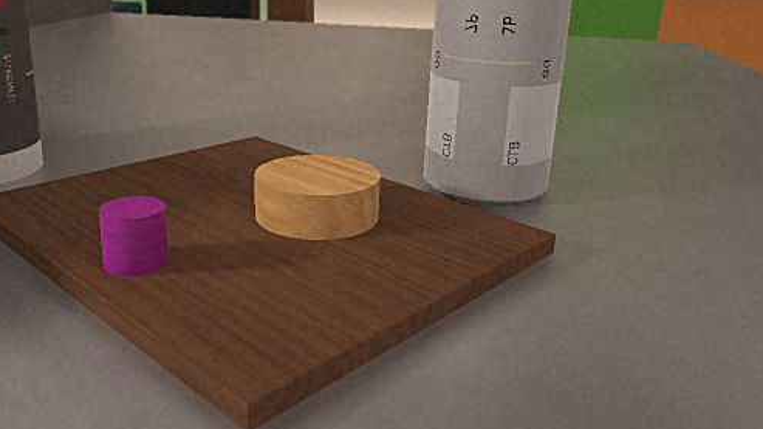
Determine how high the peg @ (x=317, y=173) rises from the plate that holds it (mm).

19 mm

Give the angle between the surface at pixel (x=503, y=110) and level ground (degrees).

90 degrees

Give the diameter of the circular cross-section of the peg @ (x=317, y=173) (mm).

55 mm

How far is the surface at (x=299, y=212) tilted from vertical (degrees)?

0 degrees

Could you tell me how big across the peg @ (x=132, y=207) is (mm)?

23 mm

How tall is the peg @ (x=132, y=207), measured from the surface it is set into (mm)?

22 mm

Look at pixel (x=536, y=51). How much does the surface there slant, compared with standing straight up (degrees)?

0 degrees

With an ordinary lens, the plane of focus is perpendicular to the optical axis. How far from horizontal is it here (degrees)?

68 degrees

